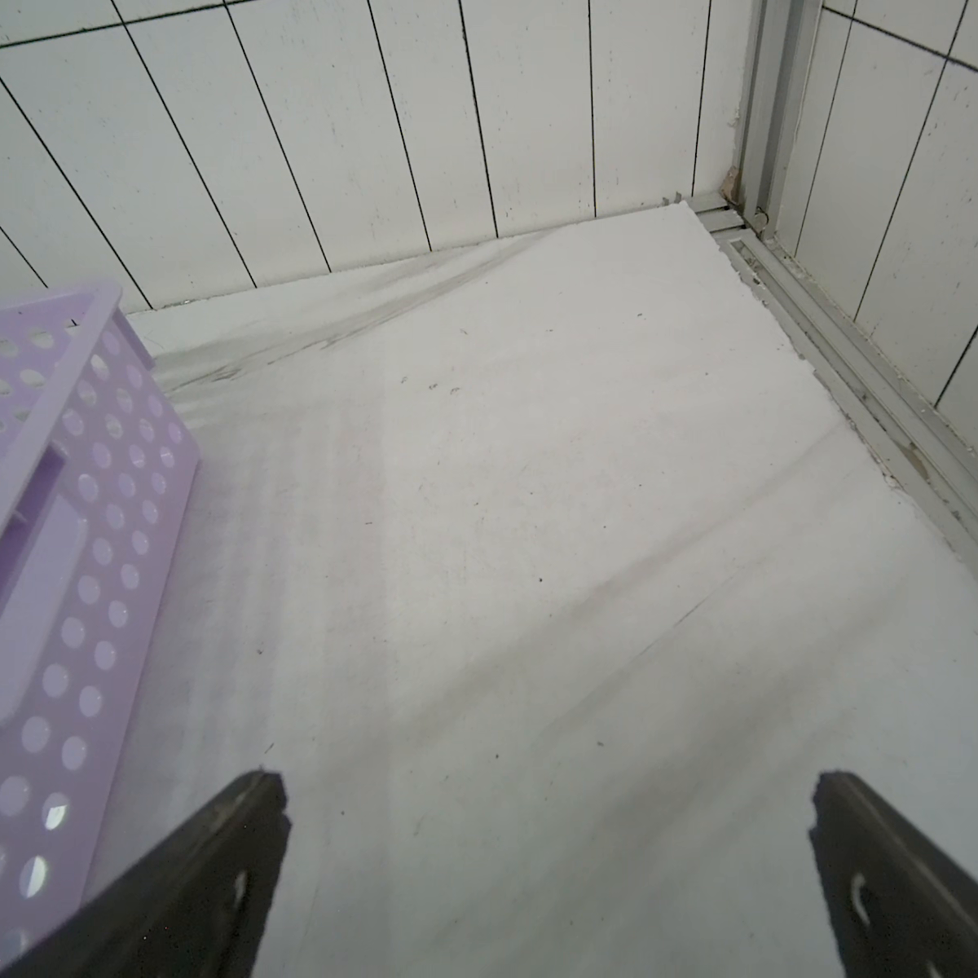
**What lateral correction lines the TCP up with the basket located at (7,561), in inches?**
Maybe 5.7 inches to the left.

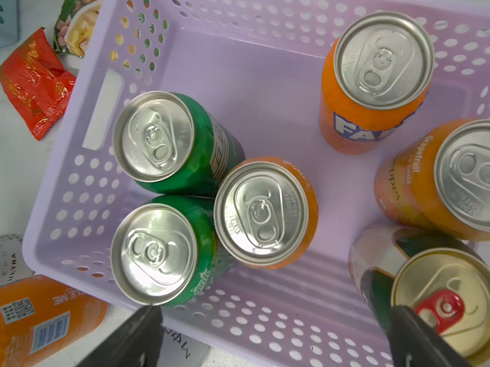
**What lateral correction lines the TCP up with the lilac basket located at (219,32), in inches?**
Maybe 2.6 inches to the left.

